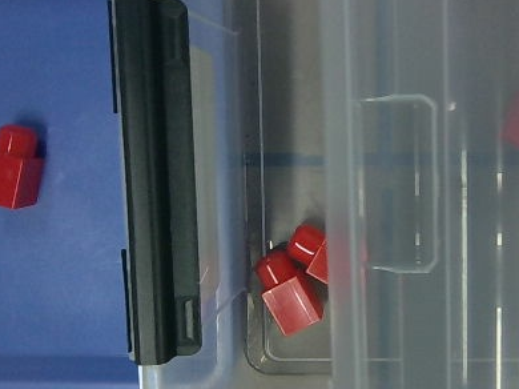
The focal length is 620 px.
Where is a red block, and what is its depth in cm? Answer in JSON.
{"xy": [9, 167], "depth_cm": 44.6}
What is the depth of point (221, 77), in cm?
42.1
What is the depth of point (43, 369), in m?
0.479
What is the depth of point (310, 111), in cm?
45.5
